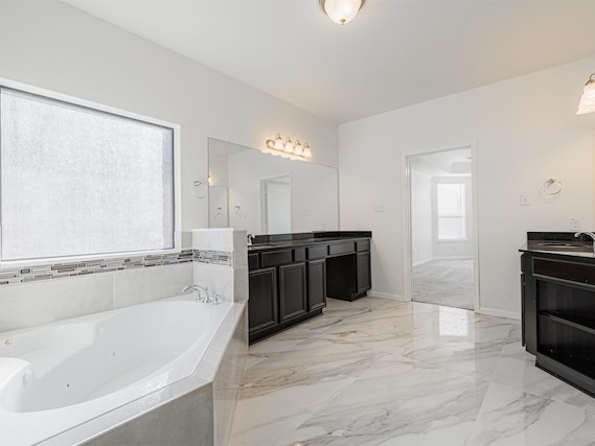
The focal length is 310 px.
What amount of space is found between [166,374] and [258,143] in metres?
2.66

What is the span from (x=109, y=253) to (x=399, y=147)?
349 cm

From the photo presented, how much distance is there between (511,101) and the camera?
128 inches

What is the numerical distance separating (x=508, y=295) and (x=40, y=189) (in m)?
4.27

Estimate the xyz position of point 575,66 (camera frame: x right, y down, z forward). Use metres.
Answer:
(2.63, -1.48, 2.90)

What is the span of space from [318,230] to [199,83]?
7.86 feet

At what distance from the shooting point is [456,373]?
7.07ft

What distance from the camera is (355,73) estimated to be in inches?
121

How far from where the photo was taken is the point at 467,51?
270 cm

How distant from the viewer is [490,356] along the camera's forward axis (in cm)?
240

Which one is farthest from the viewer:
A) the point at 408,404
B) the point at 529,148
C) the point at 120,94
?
the point at 529,148

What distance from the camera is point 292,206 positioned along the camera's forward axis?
3.97 metres

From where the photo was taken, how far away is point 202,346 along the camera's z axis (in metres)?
1.49

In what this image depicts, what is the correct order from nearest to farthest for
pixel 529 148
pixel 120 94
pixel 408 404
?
pixel 408 404
pixel 120 94
pixel 529 148

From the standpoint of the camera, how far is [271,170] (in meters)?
3.63

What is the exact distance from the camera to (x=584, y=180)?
9.50 ft

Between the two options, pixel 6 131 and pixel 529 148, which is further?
pixel 529 148

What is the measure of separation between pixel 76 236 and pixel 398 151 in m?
3.62

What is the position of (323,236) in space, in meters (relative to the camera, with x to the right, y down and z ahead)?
(0.38, 0.20, 4.48)

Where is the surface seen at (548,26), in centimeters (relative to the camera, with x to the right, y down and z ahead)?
(193, -151, 236)

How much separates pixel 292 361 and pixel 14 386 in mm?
1628

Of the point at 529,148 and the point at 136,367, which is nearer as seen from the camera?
the point at 136,367
